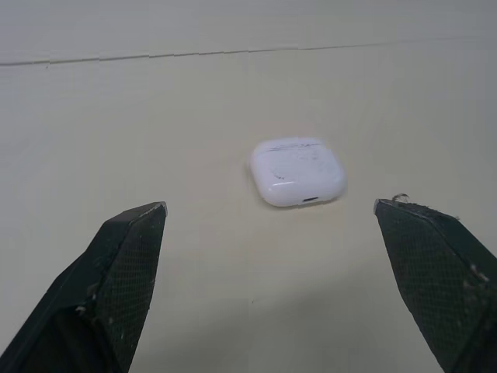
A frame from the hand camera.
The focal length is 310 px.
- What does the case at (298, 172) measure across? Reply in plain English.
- From the image, the width of the case at (298, 172) is estimated at 4.8 centimetres.
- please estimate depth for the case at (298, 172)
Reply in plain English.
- Seen from the camera, the case at (298, 172) lies at a depth of 15.8 centimetres.
